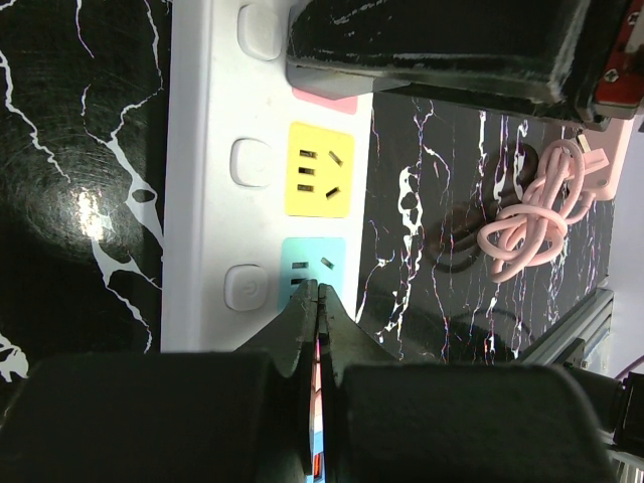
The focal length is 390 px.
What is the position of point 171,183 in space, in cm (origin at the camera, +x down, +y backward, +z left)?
(-2.1, -13.3, 5.1)

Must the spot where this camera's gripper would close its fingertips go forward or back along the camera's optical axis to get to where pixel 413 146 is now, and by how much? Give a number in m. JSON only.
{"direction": "forward", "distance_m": 0.091}

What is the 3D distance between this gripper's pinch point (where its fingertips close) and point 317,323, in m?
0.04

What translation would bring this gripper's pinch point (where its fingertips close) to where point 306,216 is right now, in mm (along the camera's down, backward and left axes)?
(-30, 1, 4)

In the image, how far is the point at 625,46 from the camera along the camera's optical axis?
0.239 feet

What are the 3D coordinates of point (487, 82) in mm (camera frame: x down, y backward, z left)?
(-32, -76, -32)

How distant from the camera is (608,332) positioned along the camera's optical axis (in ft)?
2.32

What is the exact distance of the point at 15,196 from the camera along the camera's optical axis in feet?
0.37

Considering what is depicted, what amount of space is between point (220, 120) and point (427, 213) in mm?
172

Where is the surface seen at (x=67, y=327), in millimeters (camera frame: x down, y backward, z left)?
(27, -125, 82)

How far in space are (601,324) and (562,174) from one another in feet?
1.52

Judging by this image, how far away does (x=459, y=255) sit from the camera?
0.969 ft

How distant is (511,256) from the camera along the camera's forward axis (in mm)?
278

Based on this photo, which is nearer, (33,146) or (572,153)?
(33,146)

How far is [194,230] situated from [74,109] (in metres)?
0.05

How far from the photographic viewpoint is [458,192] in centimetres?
28.3

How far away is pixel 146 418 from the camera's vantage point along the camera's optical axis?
3.1 cm

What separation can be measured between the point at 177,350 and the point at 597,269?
66.9cm

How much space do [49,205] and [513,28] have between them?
13.0 cm

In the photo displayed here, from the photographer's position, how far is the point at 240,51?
121 mm

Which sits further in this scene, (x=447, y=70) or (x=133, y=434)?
(x=447, y=70)

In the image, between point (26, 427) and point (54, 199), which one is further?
point (54, 199)

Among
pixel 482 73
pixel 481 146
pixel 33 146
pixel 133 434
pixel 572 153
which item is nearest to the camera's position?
pixel 133 434

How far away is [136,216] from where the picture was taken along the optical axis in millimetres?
136

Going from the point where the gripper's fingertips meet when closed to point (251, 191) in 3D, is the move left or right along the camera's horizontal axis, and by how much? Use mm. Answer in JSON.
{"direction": "left", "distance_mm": 22}

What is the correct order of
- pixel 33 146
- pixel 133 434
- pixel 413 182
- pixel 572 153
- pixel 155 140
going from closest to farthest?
pixel 133 434, pixel 33 146, pixel 155 140, pixel 413 182, pixel 572 153

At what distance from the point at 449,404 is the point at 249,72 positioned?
0.12 meters
